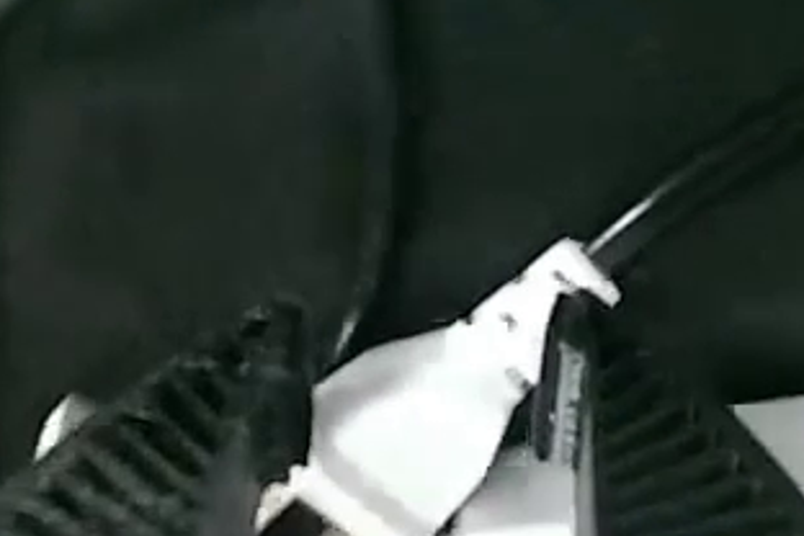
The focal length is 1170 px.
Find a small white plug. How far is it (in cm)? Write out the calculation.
Position in the image: (413, 416)
Edge pixels: (338, 371), (485, 472)
Size in pixels = √((485 − 338)² + (472 − 371)²) = 178 px
Real size ≈ 2.0 cm
Distance = focal length × real size ÷ size in pixels = 1170 × 2.0 ÷ 178 = 13.1 cm
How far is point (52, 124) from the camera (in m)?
0.13
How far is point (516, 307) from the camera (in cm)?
12.8
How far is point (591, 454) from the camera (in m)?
0.10
